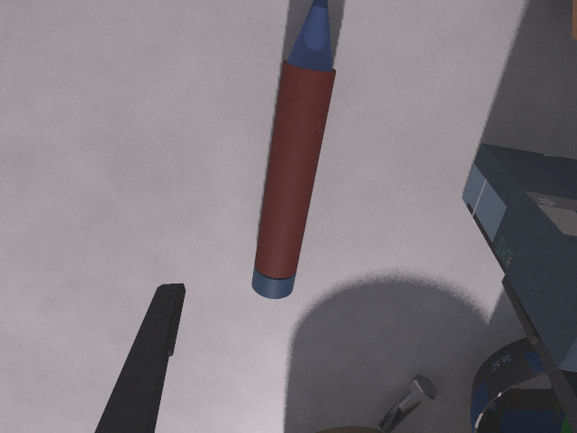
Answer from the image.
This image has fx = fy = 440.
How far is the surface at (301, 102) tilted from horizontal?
about 1°
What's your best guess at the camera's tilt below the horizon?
about 63°
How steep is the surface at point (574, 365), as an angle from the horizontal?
about 1°
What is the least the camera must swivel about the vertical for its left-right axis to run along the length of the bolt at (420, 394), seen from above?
about 62°
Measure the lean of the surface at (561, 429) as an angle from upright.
about 90°
